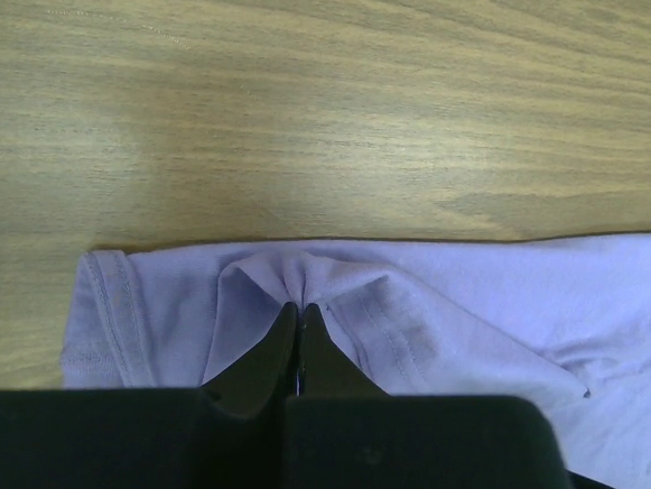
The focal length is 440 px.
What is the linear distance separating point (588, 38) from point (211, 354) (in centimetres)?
22.5

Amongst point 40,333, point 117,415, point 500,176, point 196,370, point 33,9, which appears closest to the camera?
point 117,415

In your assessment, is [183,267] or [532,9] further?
[532,9]

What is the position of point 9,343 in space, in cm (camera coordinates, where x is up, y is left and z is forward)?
(-3.7, 11.7, 15.8)

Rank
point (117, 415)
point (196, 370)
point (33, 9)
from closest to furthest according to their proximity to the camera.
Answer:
1. point (117, 415)
2. point (33, 9)
3. point (196, 370)

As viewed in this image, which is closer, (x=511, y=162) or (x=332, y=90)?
(x=332, y=90)

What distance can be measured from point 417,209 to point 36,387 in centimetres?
17.2

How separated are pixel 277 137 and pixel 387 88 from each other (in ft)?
0.166

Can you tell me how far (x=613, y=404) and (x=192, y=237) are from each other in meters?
0.283

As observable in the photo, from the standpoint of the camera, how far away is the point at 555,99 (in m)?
0.210

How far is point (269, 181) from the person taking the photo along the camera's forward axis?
0.175 metres

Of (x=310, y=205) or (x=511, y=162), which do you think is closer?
(x=310, y=205)

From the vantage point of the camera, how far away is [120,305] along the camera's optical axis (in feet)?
0.540

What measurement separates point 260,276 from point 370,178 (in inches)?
2.46

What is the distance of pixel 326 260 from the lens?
18.7 cm

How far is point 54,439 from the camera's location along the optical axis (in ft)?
0.103

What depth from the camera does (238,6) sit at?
0.518ft

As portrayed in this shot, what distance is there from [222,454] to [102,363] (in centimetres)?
14.6

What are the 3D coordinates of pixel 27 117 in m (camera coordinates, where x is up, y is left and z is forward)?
(0.042, 0.099, 0.144)

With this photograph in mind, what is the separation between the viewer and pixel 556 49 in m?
0.204

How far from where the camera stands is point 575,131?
0.718 ft

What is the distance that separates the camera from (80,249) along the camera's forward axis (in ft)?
0.520

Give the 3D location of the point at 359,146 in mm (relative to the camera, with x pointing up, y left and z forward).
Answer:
(41, -14, 184)
